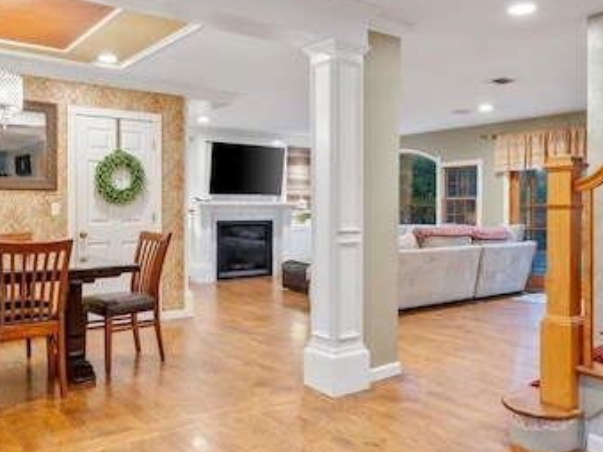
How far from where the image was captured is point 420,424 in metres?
3.09

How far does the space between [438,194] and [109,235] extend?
5973 millimetres

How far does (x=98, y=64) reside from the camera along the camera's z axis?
17.3 ft

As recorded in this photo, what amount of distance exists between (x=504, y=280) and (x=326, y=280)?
4433mm

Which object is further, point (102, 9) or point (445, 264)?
point (445, 264)

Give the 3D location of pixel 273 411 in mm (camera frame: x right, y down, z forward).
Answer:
(-157, 1022, 3278)

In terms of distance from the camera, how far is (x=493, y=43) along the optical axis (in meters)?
4.42

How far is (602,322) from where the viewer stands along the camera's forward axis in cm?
369

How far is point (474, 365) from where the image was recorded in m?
4.23

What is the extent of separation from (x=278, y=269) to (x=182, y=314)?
167 inches

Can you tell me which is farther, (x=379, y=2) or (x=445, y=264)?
(x=445, y=264)

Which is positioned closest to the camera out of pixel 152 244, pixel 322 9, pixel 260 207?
pixel 322 9

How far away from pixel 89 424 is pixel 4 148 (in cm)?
305

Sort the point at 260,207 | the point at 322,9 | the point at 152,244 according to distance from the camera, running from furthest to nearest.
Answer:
1. the point at 260,207
2. the point at 152,244
3. the point at 322,9

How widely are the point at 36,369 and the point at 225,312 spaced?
254 cm

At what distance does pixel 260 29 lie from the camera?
3.31m

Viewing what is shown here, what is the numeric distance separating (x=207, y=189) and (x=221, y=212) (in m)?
0.44

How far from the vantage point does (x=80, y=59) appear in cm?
514

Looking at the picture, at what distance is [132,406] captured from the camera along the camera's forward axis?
11.1 ft

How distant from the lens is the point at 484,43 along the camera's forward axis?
4422 millimetres

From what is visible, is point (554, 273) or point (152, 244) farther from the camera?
point (152, 244)

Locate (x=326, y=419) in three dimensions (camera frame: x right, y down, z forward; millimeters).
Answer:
(133, 1026, 3167)

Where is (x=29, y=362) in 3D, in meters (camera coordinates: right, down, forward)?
(-1.96, 0.98, 4.29)
